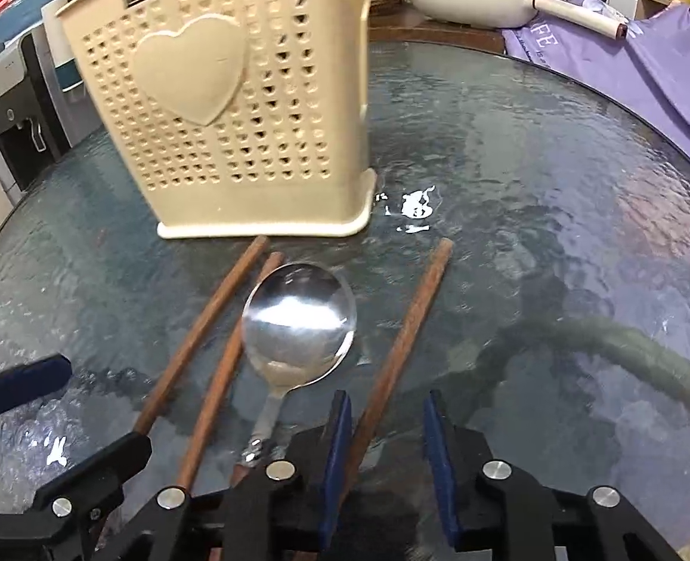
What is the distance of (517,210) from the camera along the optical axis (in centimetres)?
19.5

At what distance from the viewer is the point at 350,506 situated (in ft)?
0.35

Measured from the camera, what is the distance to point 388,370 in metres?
0.14

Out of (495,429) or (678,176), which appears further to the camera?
(678,176)

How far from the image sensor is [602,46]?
0.43m

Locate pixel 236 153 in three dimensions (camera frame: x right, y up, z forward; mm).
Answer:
(-52, 60, 161)

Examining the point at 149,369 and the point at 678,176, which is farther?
the point at 678,176

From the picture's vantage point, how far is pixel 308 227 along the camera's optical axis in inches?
7.53

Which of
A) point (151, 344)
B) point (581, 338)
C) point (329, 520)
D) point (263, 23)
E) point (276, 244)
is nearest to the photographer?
point (329, 520)

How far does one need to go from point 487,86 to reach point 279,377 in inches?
14.19

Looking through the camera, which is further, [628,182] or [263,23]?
[628,182]

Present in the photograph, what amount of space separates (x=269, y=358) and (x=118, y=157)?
33.3 cm

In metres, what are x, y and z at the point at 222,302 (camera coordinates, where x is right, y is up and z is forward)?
(-0.058, -0.010, 0.167)

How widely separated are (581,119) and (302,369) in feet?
1.14

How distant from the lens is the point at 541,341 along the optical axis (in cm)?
13.9

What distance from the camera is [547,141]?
25.0 cm

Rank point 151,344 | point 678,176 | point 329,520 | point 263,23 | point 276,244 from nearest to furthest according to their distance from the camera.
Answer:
point 329,520 → point 263,23 → point 151,344 → point 276,244 → point 678,176

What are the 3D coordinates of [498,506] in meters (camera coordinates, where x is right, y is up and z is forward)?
(0.030, -0.046, 0.059)

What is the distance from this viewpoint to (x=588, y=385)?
0.12 metres

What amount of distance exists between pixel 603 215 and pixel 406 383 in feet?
0.56

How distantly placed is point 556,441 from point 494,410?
0.03m

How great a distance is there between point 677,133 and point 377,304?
0.61 meters

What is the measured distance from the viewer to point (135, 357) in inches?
6.20
